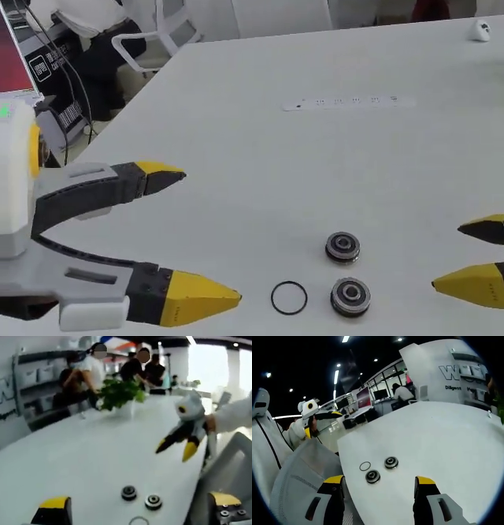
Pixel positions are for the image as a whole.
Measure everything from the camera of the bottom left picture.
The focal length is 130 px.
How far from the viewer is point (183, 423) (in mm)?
357

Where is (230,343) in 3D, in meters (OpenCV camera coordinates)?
(3.850, -3.468, 2.959)

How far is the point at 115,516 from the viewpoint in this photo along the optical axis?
0.874ft

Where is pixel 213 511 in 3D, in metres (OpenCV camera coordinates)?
(0.067, 0.063, 0.071)

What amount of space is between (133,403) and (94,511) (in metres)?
0.81

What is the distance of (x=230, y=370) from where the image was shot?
342.9cm

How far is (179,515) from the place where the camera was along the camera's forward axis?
0.24 metres

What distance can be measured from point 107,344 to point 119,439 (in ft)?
11.78

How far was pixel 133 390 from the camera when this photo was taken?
0.87 meters

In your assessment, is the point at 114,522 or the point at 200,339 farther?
the point at 200,339

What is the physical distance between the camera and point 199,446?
506mm

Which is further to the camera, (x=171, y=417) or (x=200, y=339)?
(x=200, y=339)

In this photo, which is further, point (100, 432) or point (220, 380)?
point (220, 380)

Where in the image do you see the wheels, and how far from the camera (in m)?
(128, 493), 0.311 m

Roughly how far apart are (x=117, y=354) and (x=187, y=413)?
129.35 inches

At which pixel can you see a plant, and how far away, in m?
[121,392], 0.864 m

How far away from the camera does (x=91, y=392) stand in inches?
59.83

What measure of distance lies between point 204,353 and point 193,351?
443 mm

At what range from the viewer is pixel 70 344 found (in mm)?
1897
